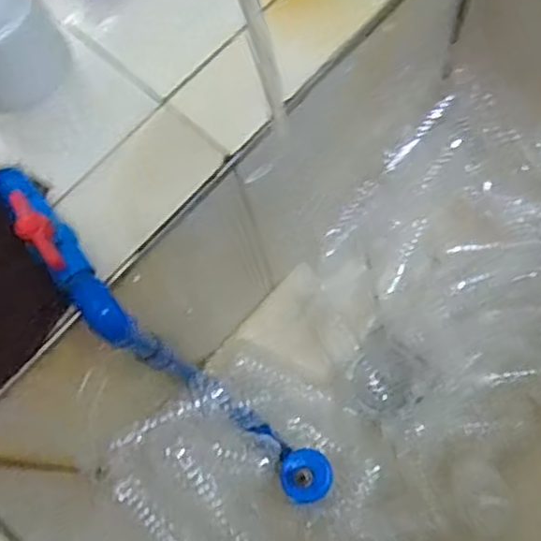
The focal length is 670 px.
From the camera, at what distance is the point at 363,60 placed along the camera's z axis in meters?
0.838

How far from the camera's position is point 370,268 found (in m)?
0.900

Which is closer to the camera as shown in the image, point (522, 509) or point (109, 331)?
point (109, 331)

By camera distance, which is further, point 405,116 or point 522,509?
point 405,116

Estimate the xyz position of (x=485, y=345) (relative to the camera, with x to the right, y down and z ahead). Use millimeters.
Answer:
(260, 91, 787)

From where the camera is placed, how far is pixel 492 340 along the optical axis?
0.787m

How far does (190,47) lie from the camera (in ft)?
2.214

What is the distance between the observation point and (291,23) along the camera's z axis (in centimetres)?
88.5

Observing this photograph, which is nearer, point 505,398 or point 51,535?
point 51,535

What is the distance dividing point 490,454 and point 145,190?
1.625 ft

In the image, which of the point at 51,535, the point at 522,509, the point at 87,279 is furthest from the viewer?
the point at 522,509

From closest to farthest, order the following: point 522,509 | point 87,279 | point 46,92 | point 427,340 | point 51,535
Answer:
point 87,279
point 46,92
point 51,535
point 522,509
point 427,340

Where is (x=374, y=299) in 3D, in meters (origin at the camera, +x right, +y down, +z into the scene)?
(0.142, 0.039, 0.892)

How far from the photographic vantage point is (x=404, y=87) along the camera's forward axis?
2.781ft

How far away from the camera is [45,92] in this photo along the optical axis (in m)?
0.600

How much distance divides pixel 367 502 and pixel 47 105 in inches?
20.27

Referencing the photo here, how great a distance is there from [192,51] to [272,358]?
0.401 metres

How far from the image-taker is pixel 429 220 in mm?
868

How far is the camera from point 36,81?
0.596 meters

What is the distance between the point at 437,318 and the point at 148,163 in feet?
1.448

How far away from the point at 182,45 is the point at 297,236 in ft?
0.996

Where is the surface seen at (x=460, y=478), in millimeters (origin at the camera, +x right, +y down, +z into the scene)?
(205, 224, 706)

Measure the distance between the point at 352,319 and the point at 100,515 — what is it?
383 millimetres
